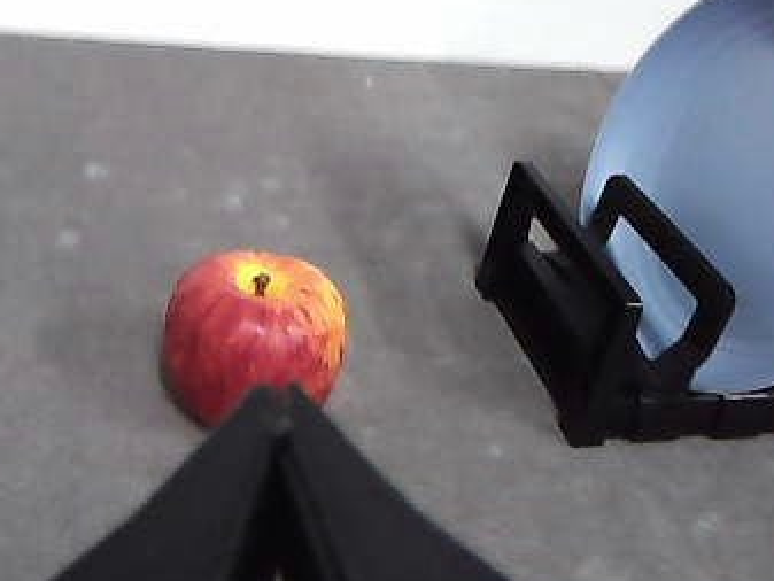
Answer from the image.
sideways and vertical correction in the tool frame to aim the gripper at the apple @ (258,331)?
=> 0.007 m left and 0.113 m down
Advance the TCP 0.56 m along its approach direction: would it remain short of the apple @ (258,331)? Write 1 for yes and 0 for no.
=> 0
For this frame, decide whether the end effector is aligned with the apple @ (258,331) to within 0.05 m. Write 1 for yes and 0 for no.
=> 0
